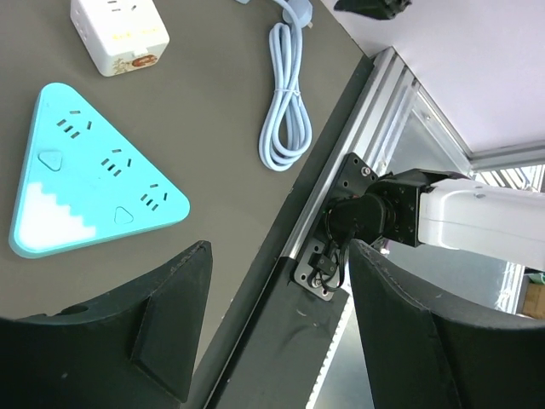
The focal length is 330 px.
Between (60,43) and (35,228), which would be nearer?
(35,228)

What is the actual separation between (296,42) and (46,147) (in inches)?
11.43

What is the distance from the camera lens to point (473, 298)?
0.624 m

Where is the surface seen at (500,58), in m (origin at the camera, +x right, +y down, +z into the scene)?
(0.329, -0.216, 0.484)

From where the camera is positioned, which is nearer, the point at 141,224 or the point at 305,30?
the point at 141,224

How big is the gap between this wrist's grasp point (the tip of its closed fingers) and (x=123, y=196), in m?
0.182

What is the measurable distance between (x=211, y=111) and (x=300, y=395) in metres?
0.351

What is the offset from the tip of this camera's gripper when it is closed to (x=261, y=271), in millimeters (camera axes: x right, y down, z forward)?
(-20, 59, 244)

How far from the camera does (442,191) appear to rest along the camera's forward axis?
29.5cm

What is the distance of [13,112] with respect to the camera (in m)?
0.268

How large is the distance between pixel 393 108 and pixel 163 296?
1.723 feet

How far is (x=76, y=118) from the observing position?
26.3cm

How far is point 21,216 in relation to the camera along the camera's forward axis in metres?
0.229

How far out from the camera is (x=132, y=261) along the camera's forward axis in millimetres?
311

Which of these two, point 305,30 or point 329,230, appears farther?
point 305,30

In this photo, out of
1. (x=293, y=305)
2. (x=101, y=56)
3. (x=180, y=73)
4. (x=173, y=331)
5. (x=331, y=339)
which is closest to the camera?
(x=173, y=331)

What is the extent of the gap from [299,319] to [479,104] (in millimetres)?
474

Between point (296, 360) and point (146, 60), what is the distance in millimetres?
365

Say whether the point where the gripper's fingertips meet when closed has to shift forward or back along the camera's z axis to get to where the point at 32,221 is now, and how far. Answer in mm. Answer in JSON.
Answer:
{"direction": "forward", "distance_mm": 82}

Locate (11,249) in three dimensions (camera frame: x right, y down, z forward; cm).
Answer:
(-21.1, 3.5, 26.2)

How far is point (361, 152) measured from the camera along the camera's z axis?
1.599ft

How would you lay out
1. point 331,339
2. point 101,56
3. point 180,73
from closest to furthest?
point 101,56 → point 180,73 → point 331,339

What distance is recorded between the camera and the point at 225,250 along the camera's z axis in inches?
14.31

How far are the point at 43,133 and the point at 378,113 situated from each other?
436mm

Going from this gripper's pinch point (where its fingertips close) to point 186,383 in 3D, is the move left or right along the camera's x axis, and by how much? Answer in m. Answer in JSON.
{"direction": "left", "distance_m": 0.032}

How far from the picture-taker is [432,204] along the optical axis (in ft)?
0.977

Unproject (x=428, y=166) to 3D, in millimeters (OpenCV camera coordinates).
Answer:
(264, -67, 576)
